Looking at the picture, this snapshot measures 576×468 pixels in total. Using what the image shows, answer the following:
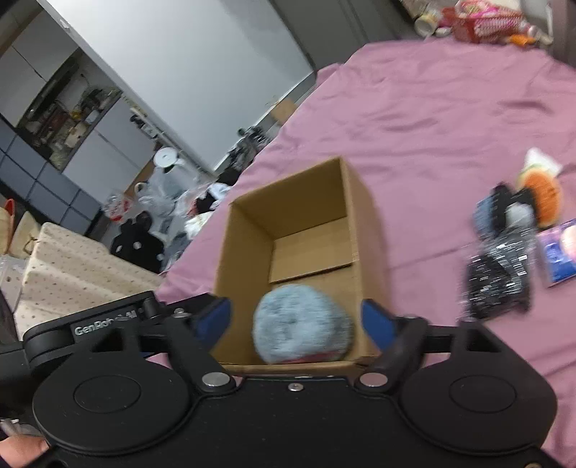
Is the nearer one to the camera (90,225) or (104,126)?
(104,126)

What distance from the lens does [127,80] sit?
2.929ft

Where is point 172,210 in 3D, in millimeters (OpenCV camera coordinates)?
(-756, -160, 1528)

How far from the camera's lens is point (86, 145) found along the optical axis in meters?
1.683

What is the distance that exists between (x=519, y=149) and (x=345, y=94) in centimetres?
34.3

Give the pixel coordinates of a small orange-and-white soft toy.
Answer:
(540, 187)

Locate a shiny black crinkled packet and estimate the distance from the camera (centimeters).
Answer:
[498,275], 18.3 centimeters

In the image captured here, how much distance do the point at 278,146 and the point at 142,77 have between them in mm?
988

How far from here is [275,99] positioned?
144.1cm

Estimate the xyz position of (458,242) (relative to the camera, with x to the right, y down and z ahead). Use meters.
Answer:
(0.168, 0.005, 0.243)

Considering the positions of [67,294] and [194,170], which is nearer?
[67,294]

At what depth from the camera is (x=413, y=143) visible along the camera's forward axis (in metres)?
0.336

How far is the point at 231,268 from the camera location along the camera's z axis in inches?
11.48

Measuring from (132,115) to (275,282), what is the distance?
4.970ft

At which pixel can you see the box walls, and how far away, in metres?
(248, 233), 0.336 metres

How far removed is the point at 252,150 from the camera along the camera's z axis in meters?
1.346

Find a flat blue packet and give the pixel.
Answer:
(560, 252)

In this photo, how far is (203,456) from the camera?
33 millimetres

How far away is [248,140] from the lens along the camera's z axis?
1.337 m

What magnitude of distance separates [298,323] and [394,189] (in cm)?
20.5

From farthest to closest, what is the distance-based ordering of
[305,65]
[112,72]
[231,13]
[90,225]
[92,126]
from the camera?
[90,225] > [92,126] > [305,65] > [231,13] > [112,72]
